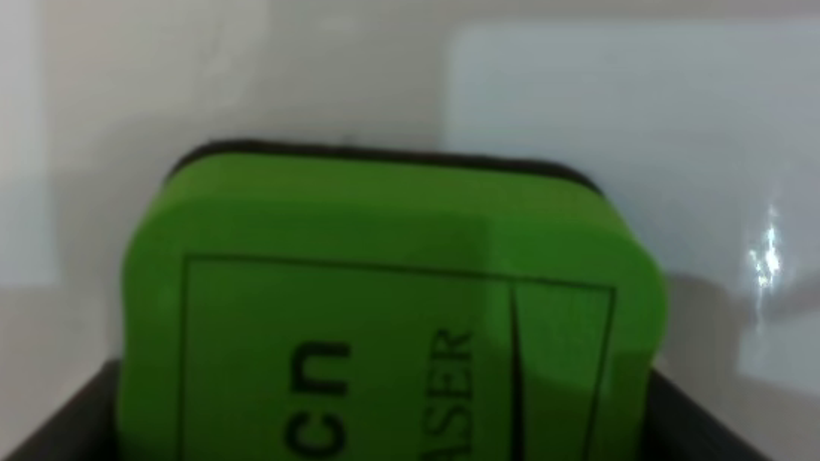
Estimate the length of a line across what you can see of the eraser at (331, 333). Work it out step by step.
Physical span ≈ 5.6 cm
Opposite edges: (125, 333), (661, 333)
Span in the image = 661 − 125 = 536 px
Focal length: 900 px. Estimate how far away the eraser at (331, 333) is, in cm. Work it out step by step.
Depth = focal length × physical span / span in the image = 900 × 5.6 / 536 = 9.4 cm
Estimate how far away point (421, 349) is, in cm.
9.5
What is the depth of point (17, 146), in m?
0.115
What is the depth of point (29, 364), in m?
0.128
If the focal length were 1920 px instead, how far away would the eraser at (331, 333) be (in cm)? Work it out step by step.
Depth = focal length × physical span / span in the image = 1920 × 5.6 / 536 = 20.1 cm
